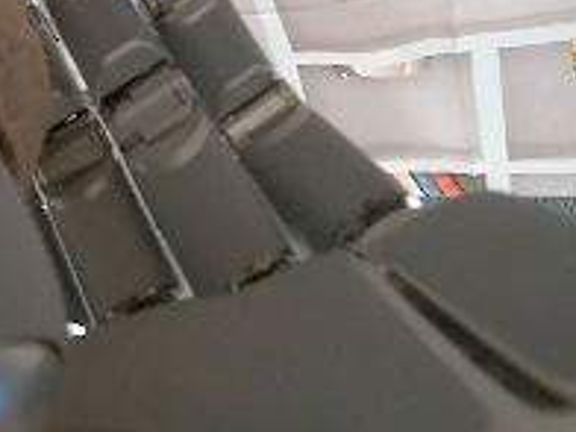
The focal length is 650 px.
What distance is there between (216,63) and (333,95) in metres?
0.619

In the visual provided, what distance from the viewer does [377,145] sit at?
2.555 feet

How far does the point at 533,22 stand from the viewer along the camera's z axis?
650 millimetres

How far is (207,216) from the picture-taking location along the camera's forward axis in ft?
0.349

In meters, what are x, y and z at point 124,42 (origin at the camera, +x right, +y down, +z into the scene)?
(-0.027, -0.027, 0.110)

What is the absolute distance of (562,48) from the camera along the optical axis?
668 mm

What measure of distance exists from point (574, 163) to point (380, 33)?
229mm

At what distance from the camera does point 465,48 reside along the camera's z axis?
0.675 metres

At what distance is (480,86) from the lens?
70.5 centimetres

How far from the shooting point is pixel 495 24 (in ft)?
2.146

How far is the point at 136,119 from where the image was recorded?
0.356 ft

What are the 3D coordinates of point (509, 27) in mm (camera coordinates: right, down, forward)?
(177, -153, 655)

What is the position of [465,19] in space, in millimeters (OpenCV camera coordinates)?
(144, -161, 650)

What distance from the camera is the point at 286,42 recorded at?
26.77 inches
